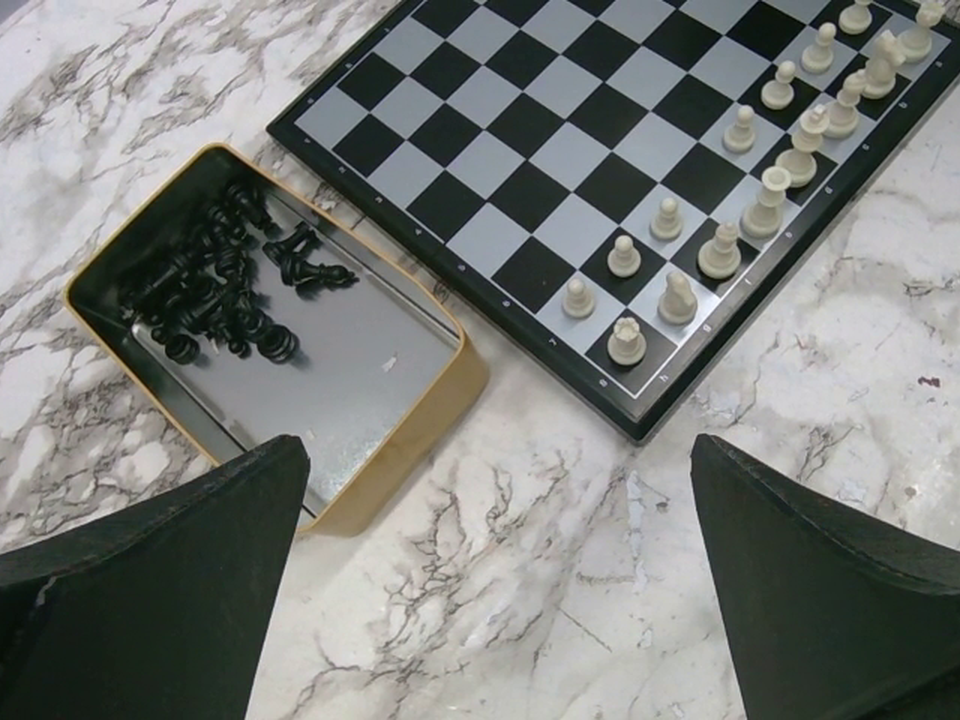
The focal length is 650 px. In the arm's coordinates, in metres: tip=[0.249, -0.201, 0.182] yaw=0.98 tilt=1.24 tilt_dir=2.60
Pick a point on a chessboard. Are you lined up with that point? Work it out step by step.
Chessboard: at (510, 123)
Where the gripper would land if lowered straight down: (562, 533)
Offset right in the image: about -0.020 m
Offset up in the image: about 0.217 m
Image right, in the arm's axes = (cos(yaw), sin(yaw)) = (cos(0.98), sin(0.98)) = (0.557, 0.830)
Image up, in the arm's axes = (-sin(yaw), cos(yaw)) = (-0.830, 0.557)
Move = offset right * image right + offset up * image up = -0.020 * (0.557, 0.830) + 0.217 * (-0.830, 0.557) = (-0.191, 0.104) m
Target = tip + move = (0.249, -0.201) + (-0.191, 0.104) = (0.058, -0.097) m
Length of the move = sqrt((-0.191)^2 + 0.104^2) = 0.217 m
Lined up (within 0.02 m)? 0.217 >= 0.02, so no
